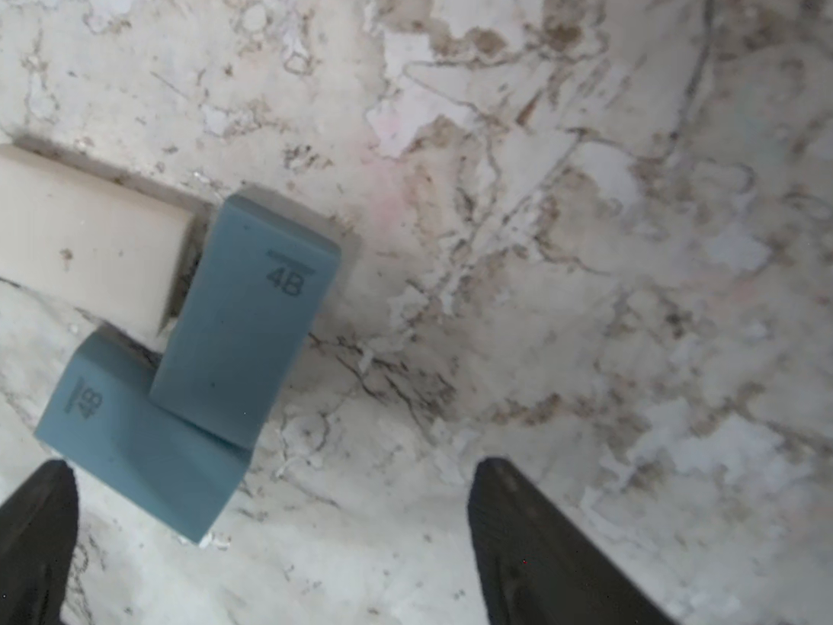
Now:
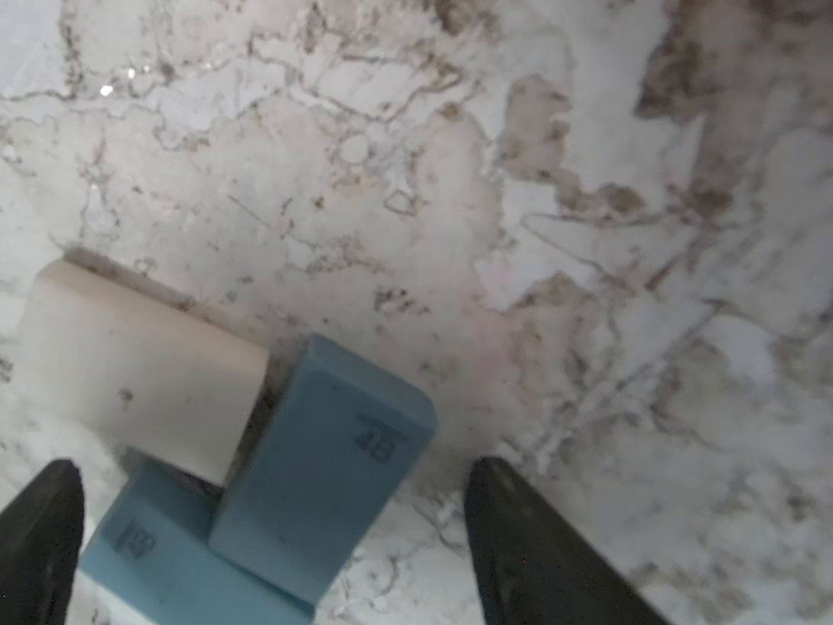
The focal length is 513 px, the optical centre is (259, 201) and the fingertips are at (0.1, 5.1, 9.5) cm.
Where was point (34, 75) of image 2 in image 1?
out of view
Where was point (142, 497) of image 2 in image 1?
[88, 358]
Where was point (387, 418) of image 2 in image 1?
[294, 252]
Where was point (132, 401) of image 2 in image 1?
[72, 260]
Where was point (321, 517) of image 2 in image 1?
[246, 358]
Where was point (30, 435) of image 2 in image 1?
out of view
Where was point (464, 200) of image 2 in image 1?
[352, 55]
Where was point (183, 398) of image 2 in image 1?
[116, 252]
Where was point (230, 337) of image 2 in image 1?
[159, 202]
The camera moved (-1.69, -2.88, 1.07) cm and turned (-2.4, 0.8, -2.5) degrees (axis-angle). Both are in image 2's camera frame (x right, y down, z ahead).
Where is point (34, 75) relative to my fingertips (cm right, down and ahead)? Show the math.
In image 1: out of view, so can't triangulate
Depth by eye ≈ 9.2 cm
Right of the camera ≈ -4.1 cm
Down from the camera ≈ -2.1 cm
Offset = (right, down, depth) − fingertips = (-4.1, -2.1, 9.2) − (0.1, 5.1, 9.5) = (-4.2, -7.2, -0.3) cm
Between the fingers? no
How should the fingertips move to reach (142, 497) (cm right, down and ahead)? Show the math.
In image 1: (88, 358)
Lens distortion: small
With the camera's turn undone = (88, 358) rotated by (2.4, -0.8, 2.5) degrees = (76, 328)
Parallax in y = 328 − 497 = -169 px
Pixels from centre = 328 − 201 = 127 px
Depth = (focal length × move down − pixels from centre × move ahead) ÷ parallax = (513 × (-2.88) − 127 × 1.07) ÷ (-169) = (-1477.44 − 135.89) ÷ (-169) = -1613.33 ÷ (-169) = 9.5 cm
Right of the camera ≈ -2.2 cm
Down from the camera ≈ 5.2 cm
Offset = (right, down, depth) − fingertips = (-2.2, 5.2, 9.5) − (0.1, 5.1, 9.5) = (-2.3, 0.1, 0.0) cm
Between the fingers? maybe
